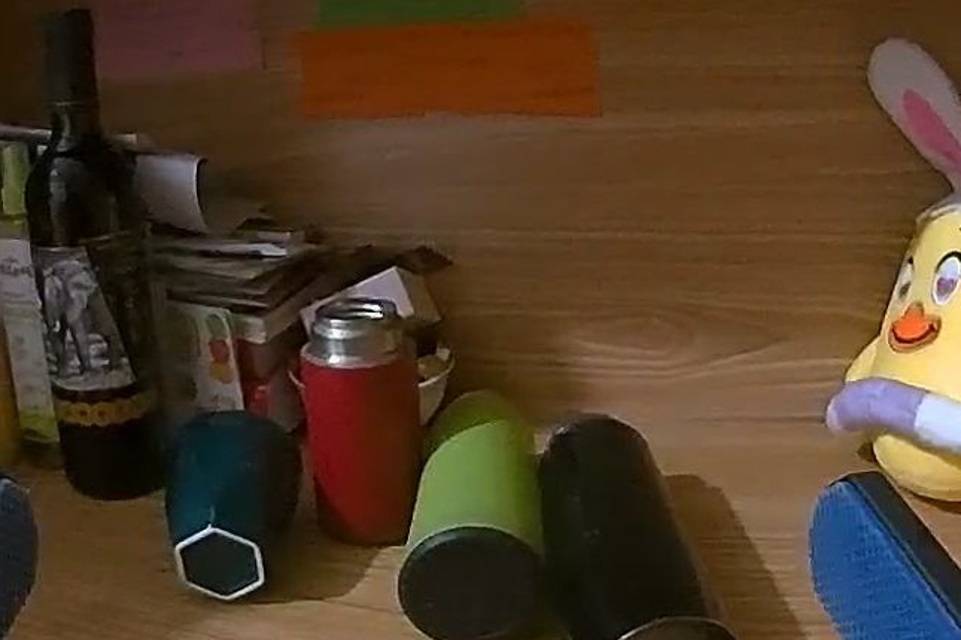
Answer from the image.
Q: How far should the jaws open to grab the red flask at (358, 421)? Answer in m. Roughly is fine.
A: Approx. 0.06 m.
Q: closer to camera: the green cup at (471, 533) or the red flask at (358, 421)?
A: The green cup.
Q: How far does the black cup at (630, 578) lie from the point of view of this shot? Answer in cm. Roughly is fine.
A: Approx. 33 cm.
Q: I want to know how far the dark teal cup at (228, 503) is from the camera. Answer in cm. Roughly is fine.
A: Approx. 42 cm.
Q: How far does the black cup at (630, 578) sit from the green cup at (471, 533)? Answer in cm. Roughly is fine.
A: Approx. 7 cm.
